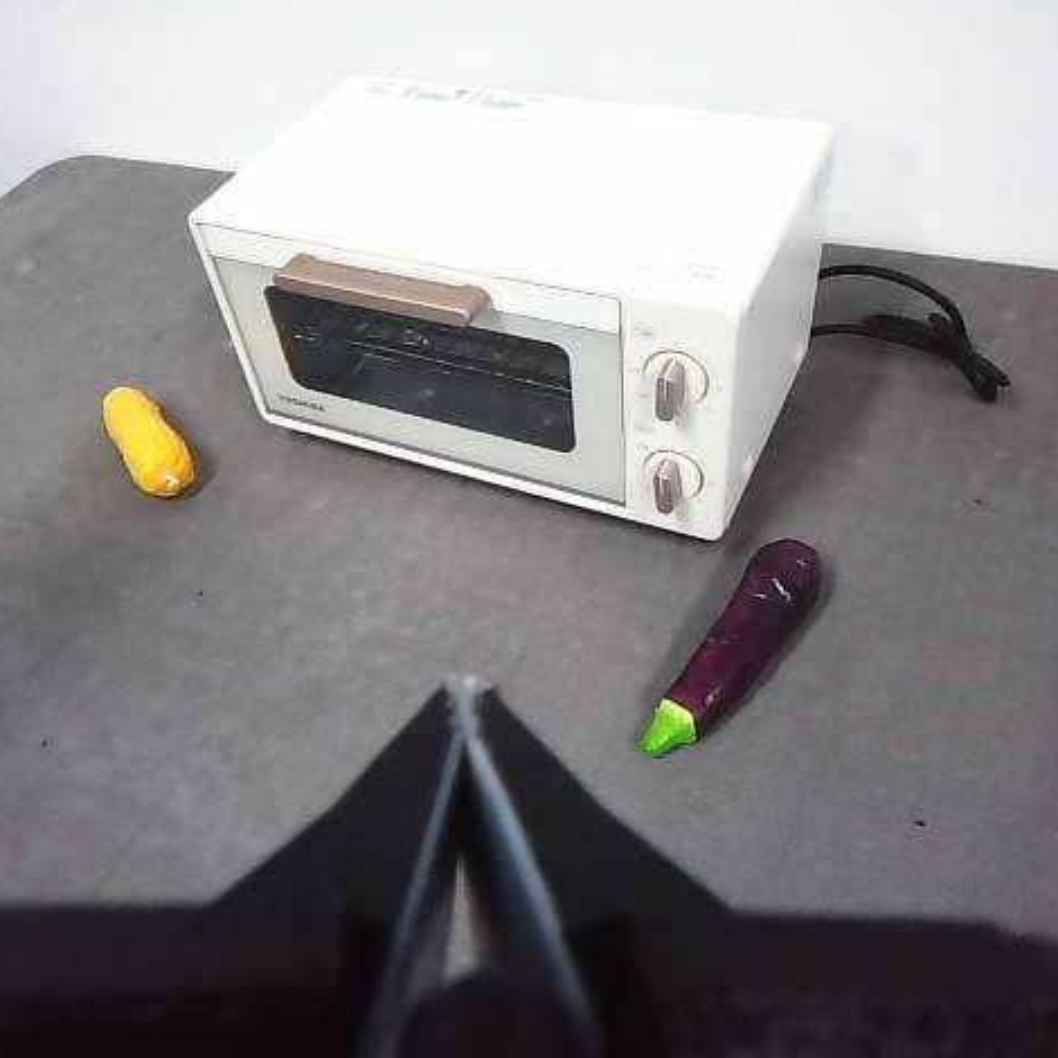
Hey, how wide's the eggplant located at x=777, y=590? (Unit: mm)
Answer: 36 mm.
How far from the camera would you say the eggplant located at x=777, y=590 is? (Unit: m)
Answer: 0.594 m.
